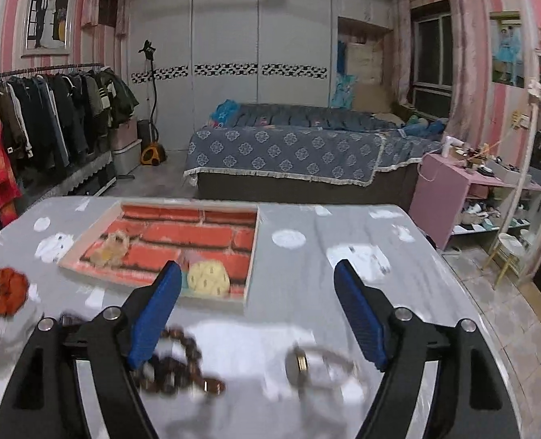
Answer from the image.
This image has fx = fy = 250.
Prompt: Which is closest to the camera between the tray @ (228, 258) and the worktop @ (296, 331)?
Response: worktop

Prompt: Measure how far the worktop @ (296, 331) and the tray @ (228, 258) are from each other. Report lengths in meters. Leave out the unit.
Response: 0.17

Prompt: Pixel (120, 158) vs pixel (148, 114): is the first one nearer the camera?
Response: Yep.

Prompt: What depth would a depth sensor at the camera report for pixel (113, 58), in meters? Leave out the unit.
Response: 2.40

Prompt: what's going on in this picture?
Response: a gripper's dark fingers hang over a pale table with a reddish tray and a few small items on it, in a room with a clothes rack and a patterned cover over something long at the back.

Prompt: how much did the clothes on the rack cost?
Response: there's no way to tell their price from the photo.

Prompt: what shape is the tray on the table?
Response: it's rectangular.

